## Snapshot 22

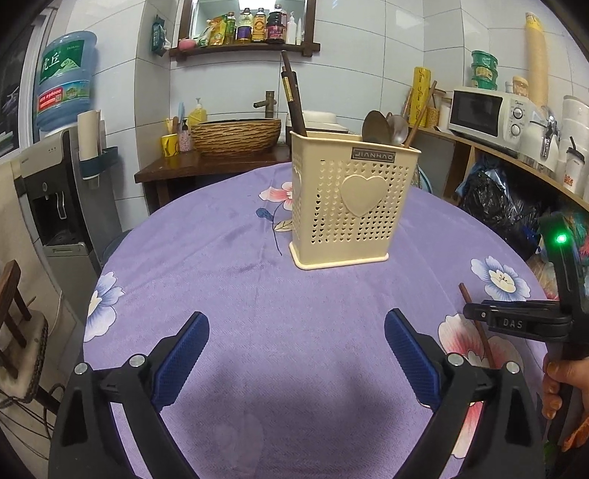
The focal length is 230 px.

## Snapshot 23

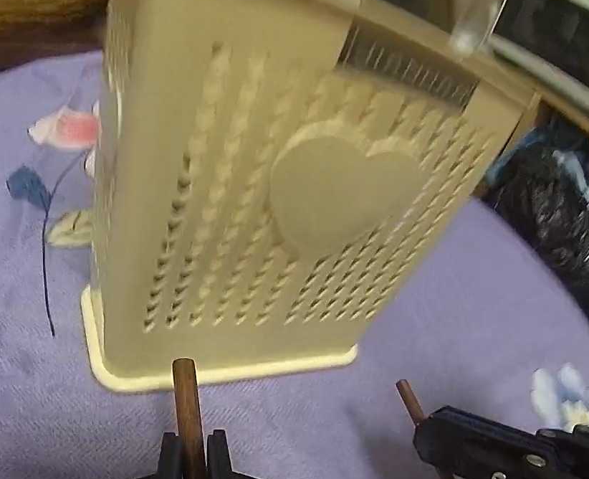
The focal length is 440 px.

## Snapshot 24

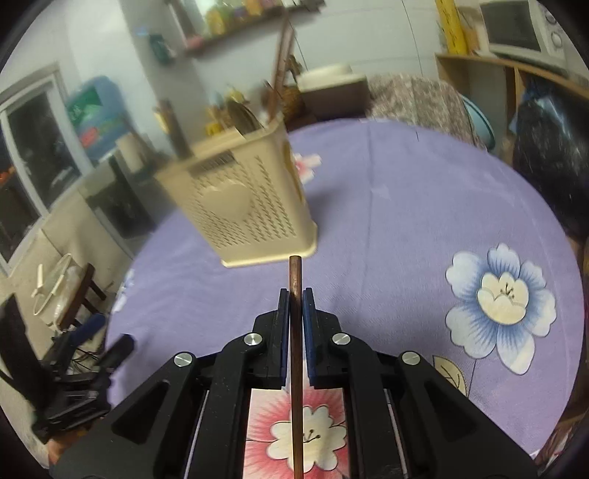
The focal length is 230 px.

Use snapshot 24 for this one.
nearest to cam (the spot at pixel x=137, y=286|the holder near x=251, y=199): holder near x=251, y=199
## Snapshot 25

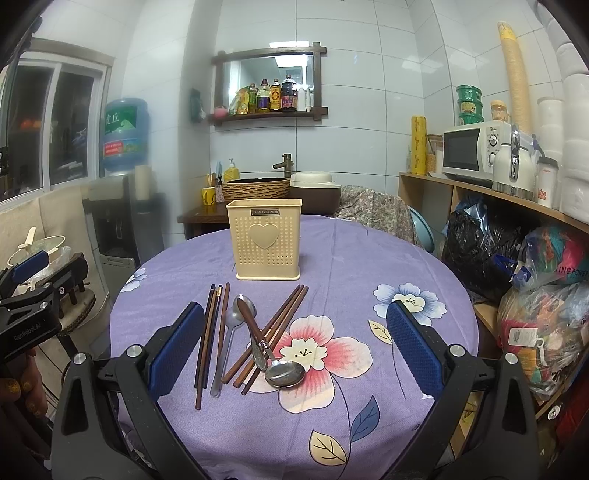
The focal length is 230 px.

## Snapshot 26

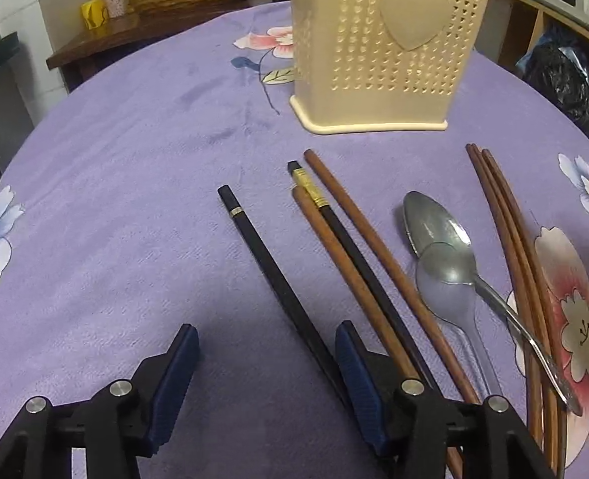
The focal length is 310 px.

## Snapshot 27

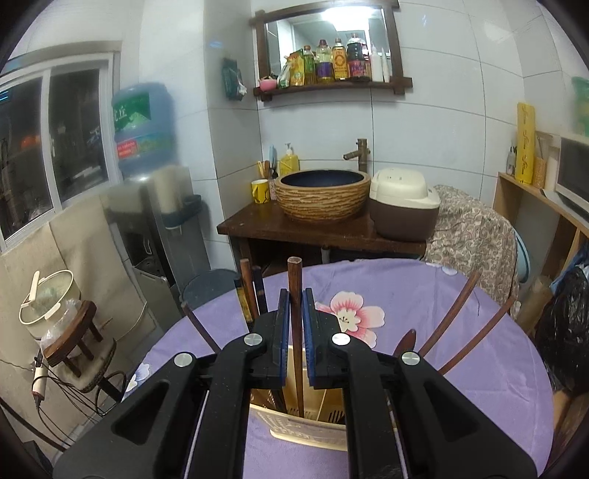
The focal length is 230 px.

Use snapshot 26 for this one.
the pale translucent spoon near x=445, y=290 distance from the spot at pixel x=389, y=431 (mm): 87
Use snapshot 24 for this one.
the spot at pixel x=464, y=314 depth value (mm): 155
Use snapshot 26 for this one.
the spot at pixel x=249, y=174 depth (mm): 181
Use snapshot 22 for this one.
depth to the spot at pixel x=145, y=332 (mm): 178
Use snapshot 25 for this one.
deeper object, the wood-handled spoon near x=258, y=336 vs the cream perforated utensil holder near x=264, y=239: cream perforated utensil holder
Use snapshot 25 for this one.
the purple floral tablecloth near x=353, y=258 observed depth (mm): 546
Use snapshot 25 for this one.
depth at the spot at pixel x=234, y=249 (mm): 439
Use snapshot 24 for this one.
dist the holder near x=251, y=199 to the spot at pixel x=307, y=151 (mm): 332
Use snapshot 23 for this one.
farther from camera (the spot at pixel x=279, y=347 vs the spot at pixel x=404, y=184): spot at pixel x=279, y=347
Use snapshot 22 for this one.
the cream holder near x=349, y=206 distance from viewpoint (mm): 242
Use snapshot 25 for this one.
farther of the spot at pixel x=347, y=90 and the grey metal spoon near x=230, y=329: spot at pixel x=347, y=90
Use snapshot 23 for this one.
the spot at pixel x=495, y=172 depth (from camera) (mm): 805
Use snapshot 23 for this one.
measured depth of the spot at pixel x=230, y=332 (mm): 163
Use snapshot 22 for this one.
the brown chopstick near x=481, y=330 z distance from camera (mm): 189
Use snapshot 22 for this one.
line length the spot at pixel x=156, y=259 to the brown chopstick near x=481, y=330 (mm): 423
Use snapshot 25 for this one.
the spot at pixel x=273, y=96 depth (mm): 1186
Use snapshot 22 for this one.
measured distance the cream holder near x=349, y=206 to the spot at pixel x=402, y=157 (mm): 81
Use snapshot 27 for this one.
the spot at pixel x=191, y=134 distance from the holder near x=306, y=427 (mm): 995
